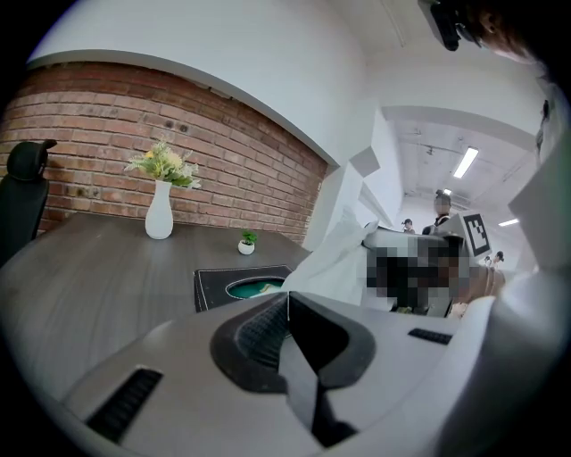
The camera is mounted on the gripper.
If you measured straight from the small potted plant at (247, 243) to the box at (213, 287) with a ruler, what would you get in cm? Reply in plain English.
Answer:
The vector from the small potted plant at (247, 243) to the box at (213, 287) has a length of 34.1 centimetres.
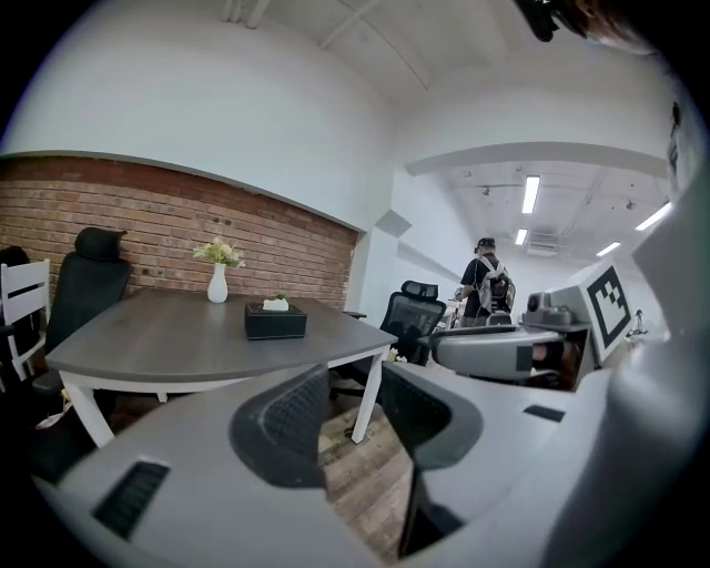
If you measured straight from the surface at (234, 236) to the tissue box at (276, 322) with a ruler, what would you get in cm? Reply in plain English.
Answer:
The vector from the surface at (234, 236) to the tissue box at (276, 322) has a length of 74.1 centimetres.
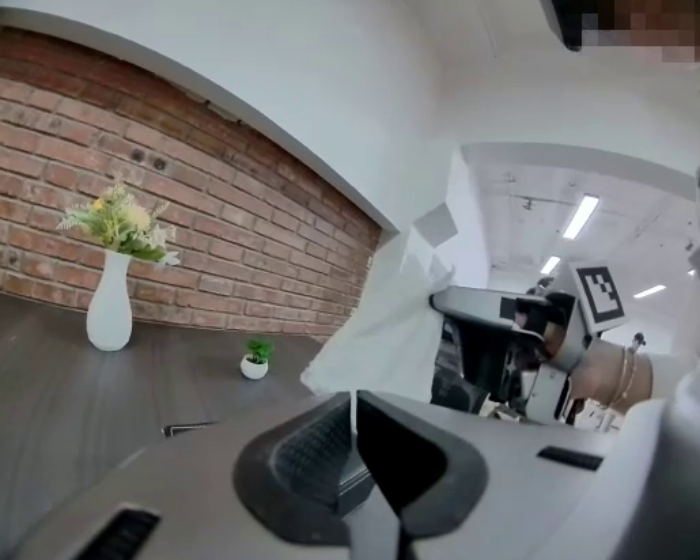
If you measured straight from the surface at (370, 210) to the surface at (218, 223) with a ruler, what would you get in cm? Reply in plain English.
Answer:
The vector from the surface at (370, 210) to the surface at (218, 223) has a length of 67.3 centimetres.
